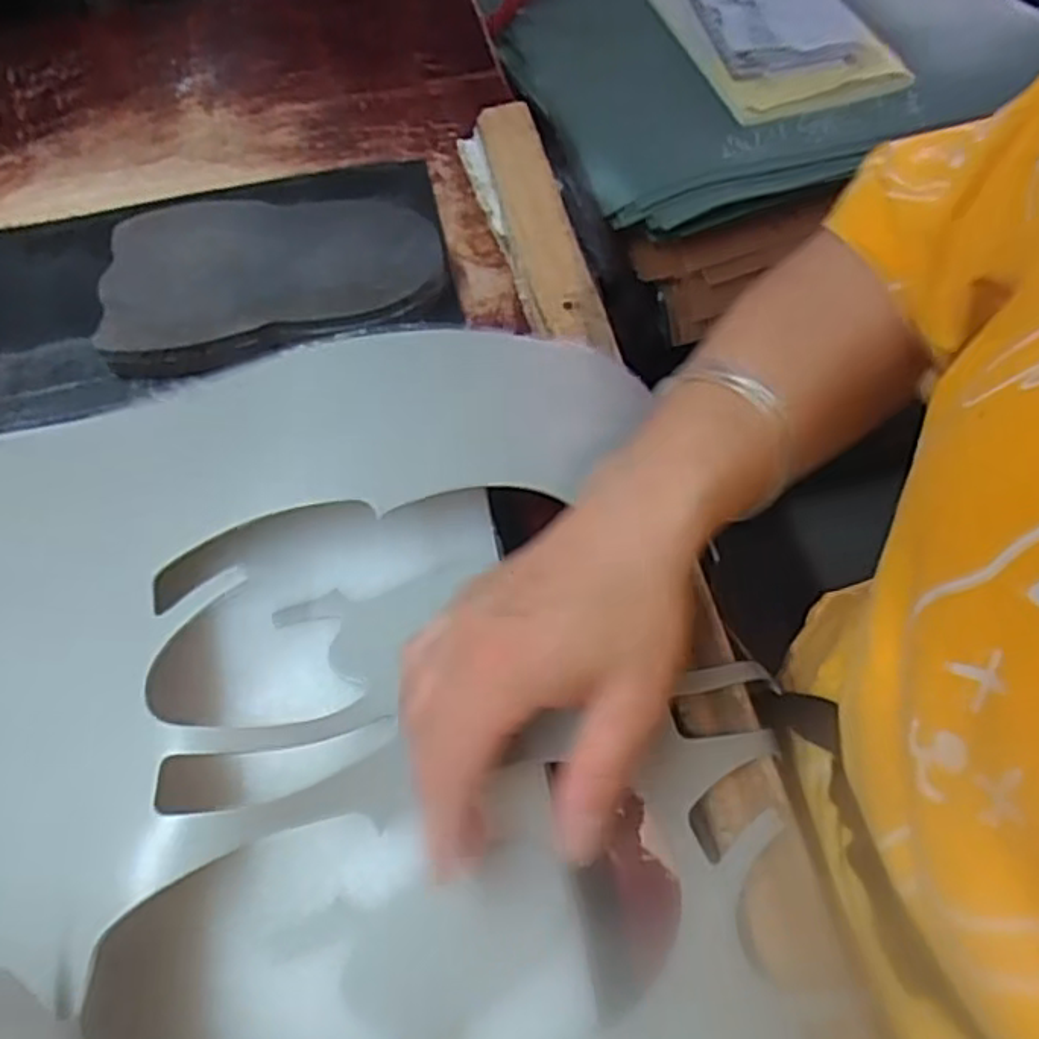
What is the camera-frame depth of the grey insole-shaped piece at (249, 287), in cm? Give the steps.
Edge pixels: (92, 337), (445, 250)
Real size across the line of sight: about 20.6 cm
Size in pixels = sqrt((445 - 92)^2 + (337 - 250)^2) = 364 px
Focal length: about 850 px
Depth = focal length * real size / size in pixels = 850 * 20.6 / 364 = 48.1 cm
